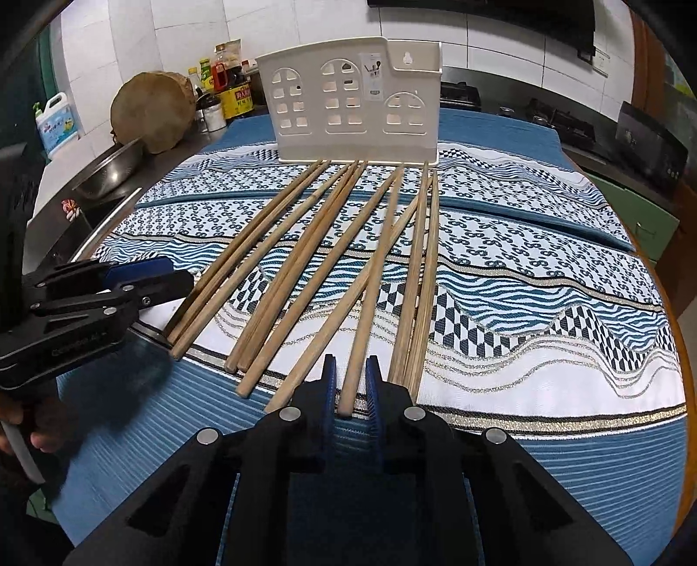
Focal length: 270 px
From the camera, how far is the surface at (421, 432), in centimetres?
6.8 cm
What's the straight distance from the surface at (421, 432) over to the surface at (556, 439), in centimetres?
9.4 cm
What's the camera's distance to the surface at (177, 432), in centimetres?
11.4 cm
I need to know which of the surface at (523, 273) and the surface at (499, 371) is farther from the camera.
The surface at (523, 273)
